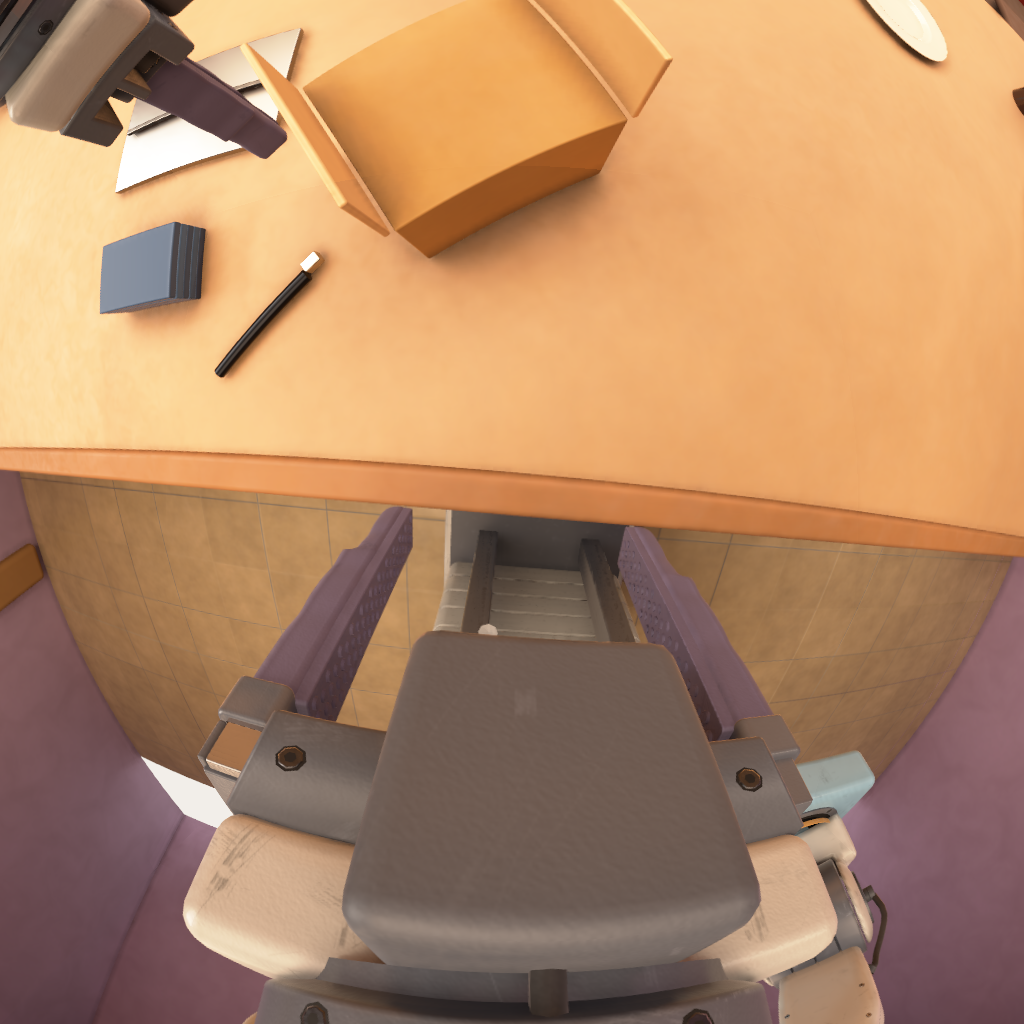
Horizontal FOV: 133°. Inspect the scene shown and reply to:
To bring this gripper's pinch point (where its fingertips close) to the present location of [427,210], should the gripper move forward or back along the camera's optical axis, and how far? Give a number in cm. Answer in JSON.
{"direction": "forward", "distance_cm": 9.7}

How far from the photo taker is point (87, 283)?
0.366 m

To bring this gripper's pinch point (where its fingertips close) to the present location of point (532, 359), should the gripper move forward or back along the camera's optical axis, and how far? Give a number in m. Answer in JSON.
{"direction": "forward", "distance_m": 0.262}

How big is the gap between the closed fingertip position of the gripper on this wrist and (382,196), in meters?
0.278

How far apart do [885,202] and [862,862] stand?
481.1 cm

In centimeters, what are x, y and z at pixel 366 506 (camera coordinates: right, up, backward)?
(-51.1, 1.9, -149.0)

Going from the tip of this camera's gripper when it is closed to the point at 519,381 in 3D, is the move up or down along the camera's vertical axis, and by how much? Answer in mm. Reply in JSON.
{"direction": "up", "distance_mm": 144}

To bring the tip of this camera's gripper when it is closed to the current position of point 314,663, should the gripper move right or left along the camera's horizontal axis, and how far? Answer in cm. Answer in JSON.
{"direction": "left", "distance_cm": 4.4}

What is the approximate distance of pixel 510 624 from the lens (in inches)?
41.28

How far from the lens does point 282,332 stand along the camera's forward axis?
41.6 cm

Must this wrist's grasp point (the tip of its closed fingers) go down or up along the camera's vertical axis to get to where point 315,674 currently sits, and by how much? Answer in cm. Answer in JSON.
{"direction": "down", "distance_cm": 2.4}

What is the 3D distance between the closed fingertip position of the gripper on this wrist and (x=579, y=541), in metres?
1.137

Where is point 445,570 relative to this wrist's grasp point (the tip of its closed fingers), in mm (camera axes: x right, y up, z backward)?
(-206, -170, -1164)

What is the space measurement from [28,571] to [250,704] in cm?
324.1

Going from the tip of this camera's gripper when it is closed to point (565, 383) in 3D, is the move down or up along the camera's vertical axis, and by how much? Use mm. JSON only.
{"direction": "up", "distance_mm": 142}

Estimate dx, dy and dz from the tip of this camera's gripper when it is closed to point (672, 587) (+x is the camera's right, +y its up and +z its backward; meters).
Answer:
(0.045, -0.013, 0.045)

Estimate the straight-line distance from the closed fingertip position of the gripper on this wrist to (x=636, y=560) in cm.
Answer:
4.6

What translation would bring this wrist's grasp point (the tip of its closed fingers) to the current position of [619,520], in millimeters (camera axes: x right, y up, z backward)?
(119, 0, -319)

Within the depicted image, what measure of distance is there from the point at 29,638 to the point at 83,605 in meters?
0.529

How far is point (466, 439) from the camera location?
464mm
